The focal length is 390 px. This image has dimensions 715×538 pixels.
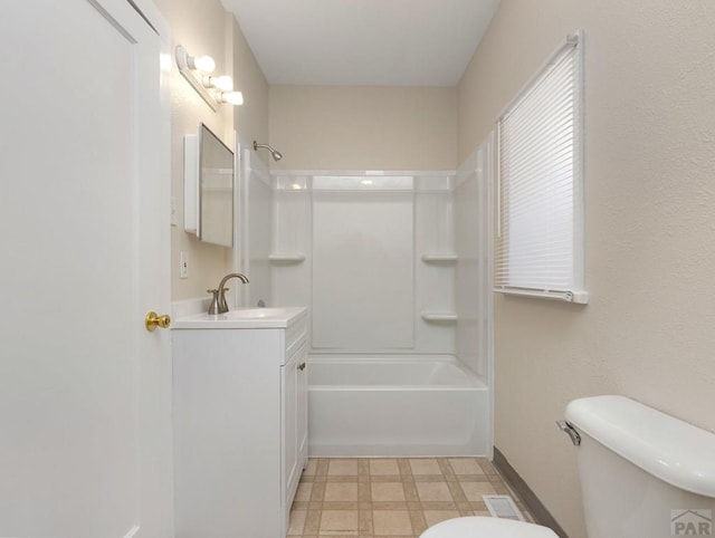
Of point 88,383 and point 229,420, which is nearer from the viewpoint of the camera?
point 88,383

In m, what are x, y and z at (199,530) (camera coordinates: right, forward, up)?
(-0.65, 1.60, -1.08)

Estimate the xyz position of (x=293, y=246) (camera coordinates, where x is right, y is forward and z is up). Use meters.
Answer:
(-0.55, 3.31, 0.20)

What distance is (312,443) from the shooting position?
7.91 feet

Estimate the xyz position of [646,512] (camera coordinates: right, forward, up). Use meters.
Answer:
(0.59, 0.79, -0.50)

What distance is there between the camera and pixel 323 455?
2.41 m

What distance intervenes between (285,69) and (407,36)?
100 centimetres

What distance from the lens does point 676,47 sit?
37.9 inches

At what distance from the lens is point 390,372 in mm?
3178

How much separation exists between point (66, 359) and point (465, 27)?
2.69m

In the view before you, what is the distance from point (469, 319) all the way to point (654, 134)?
193 cm

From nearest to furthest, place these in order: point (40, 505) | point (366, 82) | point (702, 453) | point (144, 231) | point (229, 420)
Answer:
point (702, 453)
point (40, 505)
point (144, 231)
point (229, 420)
point (366, 82)

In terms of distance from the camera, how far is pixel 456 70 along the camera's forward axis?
3.00 meters

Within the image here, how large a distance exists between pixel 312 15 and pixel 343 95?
3.15 ft

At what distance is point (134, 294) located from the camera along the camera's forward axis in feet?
4.29

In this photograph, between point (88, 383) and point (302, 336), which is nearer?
point (88, 383)

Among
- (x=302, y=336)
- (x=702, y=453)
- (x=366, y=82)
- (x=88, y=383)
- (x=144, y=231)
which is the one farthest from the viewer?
(x=366, y=82)

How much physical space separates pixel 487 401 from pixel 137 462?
1.90 m

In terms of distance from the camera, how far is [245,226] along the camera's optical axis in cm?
251

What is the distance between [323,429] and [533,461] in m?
1.21

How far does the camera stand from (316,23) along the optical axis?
2.41 meters

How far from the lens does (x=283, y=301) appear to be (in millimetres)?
3277

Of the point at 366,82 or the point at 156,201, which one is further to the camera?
the point at 366,82
